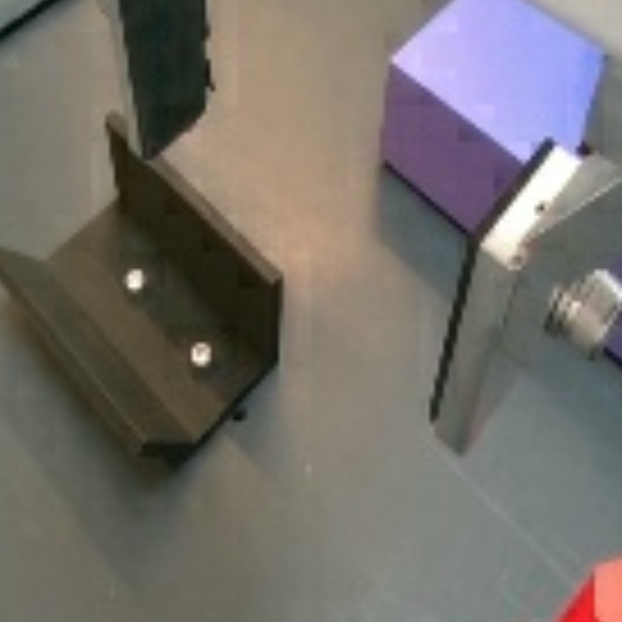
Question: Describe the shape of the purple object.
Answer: Box-shaped, like a block

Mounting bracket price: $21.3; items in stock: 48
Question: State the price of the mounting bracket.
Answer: $21.3

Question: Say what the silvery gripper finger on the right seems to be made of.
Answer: Metal

Question: Depth of the spot at pixel x=20, y=409 from the viewer? A rough figure will do.
Answer: Roughly 0.34 m from the viewpoint.

Question: what is distance of the spot at x=139, y=327 to the camera
A rough figure will do.
Answer: It's roughly 0.36 m from the lens.

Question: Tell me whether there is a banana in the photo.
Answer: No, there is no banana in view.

